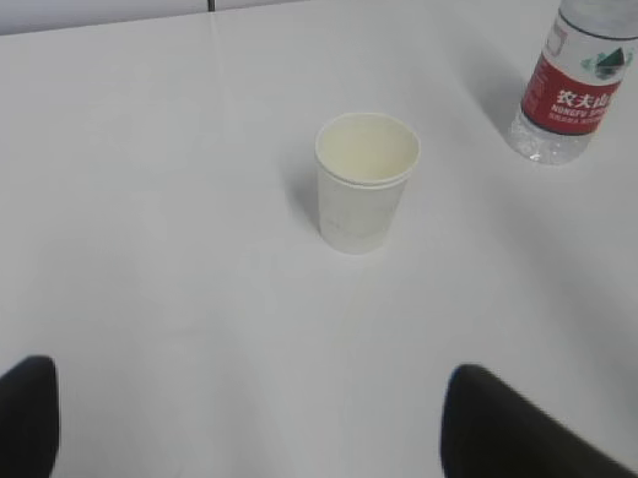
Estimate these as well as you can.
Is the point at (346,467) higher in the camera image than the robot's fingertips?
no
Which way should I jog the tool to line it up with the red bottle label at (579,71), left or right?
right
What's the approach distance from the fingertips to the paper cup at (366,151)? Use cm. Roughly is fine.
33
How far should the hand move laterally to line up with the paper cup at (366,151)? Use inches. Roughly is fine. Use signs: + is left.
-3
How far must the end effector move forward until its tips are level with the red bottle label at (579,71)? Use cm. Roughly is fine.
37
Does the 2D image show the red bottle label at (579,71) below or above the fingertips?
above
